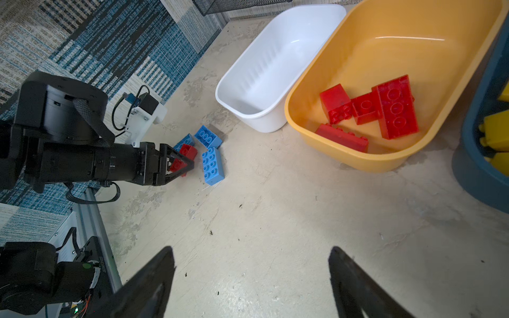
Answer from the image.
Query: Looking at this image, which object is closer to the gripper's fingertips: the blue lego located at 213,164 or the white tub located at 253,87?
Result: blue lego
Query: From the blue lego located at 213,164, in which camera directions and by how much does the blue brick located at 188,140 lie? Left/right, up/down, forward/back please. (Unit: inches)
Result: 3.0 left, then 1.9 up, then 3.5 forward
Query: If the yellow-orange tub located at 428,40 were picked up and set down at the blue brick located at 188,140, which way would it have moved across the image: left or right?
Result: left
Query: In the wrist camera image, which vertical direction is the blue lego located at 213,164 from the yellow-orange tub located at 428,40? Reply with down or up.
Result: down
